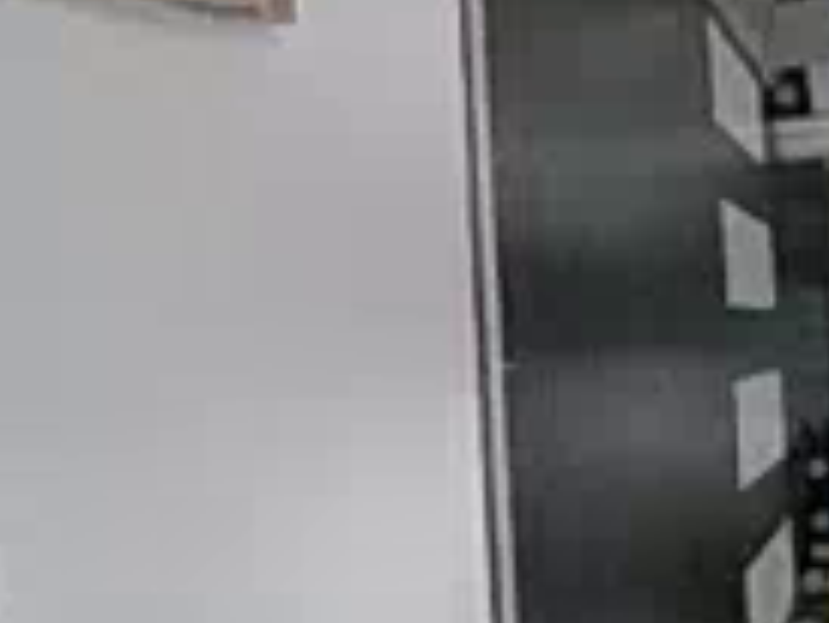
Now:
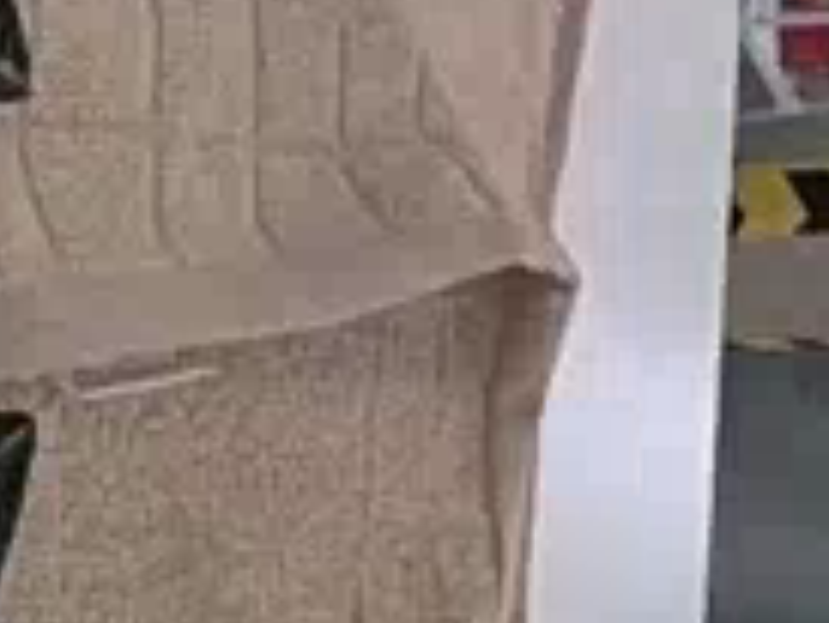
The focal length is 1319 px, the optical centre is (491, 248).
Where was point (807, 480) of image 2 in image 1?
[598, 75]
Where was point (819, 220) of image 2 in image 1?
out of view
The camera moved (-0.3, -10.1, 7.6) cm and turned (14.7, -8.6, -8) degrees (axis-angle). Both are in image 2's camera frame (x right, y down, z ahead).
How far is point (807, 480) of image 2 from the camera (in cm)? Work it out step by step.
Match in image 1: (598, 75)
Lens distortion: small
Without the rotation = (598, 75) rotated by (-14.7, 8.6, 8) degrees = (802, 446)
Shift in y = 446 − 480 = -34 px
Pixels from centre = 446 − 248 = 198 px
Depth = (focal length × move down − pixels from centre × move ahead) ÷ shift = (1319 × (-10.1) − 198 × 7.6) ÷ (-34) = (-13321.9 − 1504.8) ÷ (-34) = -14826.7 ÷ (-34) = 436.1 cm
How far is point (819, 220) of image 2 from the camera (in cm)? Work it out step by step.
Match in image 1: out of view, so can't triangulate
Depth by eye ≈ 220.5 cm
